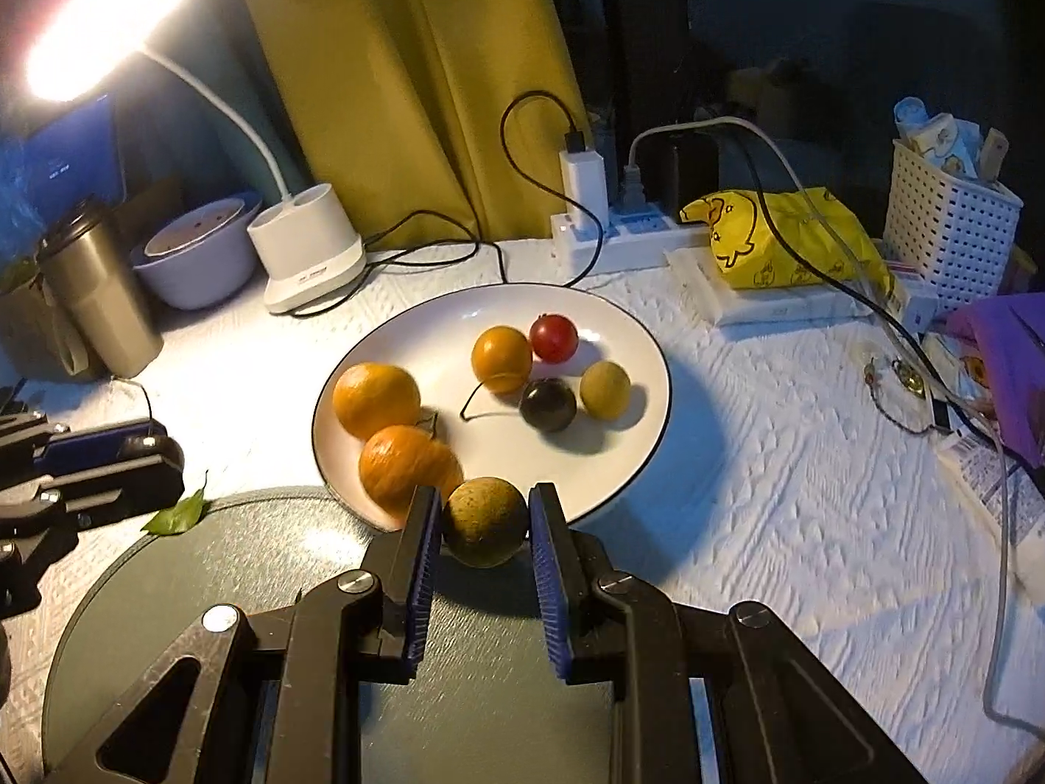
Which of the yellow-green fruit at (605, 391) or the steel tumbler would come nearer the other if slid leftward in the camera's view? The yellow-green fruit.
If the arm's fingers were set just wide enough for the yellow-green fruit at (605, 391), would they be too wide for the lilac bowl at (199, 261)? No.
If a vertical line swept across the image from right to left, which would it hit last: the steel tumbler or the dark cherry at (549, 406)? The steel tumbler.
